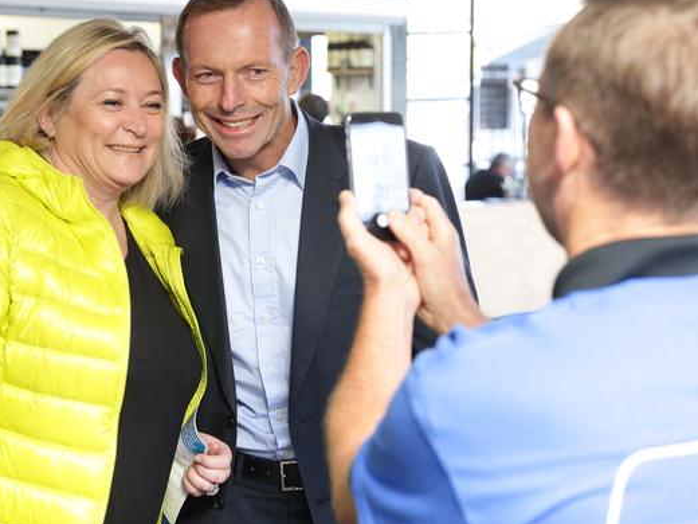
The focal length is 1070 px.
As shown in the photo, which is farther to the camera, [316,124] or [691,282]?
[316,124]

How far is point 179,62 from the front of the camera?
2212 millimetres

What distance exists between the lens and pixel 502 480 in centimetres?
91

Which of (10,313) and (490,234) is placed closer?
(10,313)

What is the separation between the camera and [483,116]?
18.1 meters

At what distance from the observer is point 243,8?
2.10 m

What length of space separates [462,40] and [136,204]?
6217 mm

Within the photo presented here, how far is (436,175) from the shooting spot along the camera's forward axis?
2.12 metres

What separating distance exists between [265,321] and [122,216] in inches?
14.0

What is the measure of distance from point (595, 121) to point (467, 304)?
356mm

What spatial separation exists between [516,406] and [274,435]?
1.16m

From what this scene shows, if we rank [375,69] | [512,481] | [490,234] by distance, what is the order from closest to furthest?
1. [512,481]
2. [490,234]
3. [375,69]

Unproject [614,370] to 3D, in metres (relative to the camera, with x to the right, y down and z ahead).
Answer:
(0.22, 0.09, 0.91)

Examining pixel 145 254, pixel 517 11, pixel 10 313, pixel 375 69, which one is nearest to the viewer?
pixel 10 313

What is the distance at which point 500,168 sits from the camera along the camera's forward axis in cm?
1001

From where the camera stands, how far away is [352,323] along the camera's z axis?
6.65 feet

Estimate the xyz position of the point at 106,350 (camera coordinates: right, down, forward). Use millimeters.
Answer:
(-402, 146, 1778)

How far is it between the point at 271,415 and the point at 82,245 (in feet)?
1.56

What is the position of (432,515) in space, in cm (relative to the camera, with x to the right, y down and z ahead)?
(7, 22, 94)

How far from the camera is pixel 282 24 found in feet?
7.16

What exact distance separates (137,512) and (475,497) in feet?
3.68

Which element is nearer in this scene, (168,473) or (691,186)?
(691,186)

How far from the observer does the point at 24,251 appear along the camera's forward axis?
174 centimetres
